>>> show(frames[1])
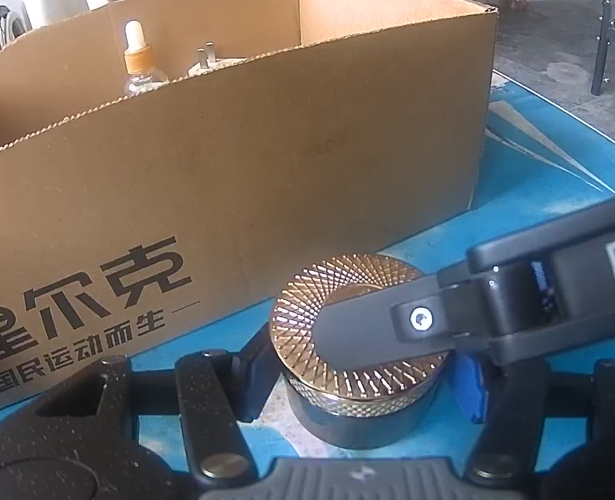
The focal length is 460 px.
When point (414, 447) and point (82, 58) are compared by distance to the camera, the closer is point (414, 447).
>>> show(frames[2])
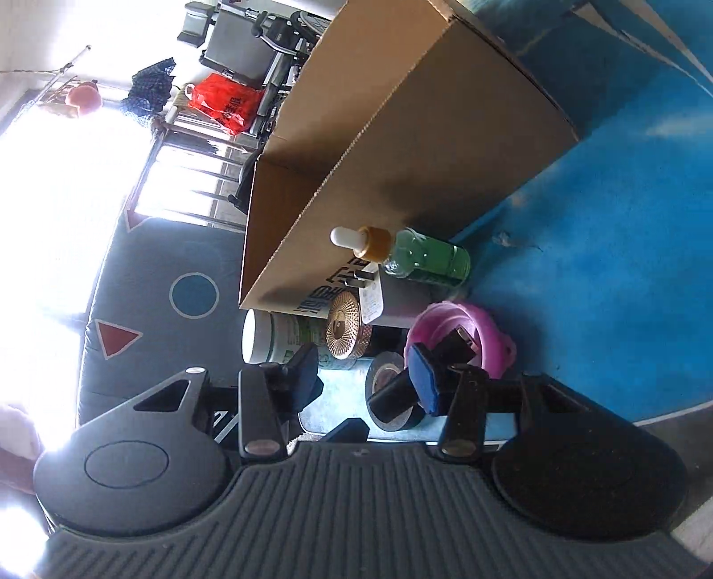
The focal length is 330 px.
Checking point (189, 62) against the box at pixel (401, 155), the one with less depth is the box at pixel (401, 155).
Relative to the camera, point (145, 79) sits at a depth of 114.0 cm.
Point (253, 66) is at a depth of 150.9 cm.
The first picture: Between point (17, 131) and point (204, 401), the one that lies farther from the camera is point (17, 131).
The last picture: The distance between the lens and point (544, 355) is 16.5 cm.
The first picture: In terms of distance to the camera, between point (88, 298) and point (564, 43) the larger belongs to point (564, 43).
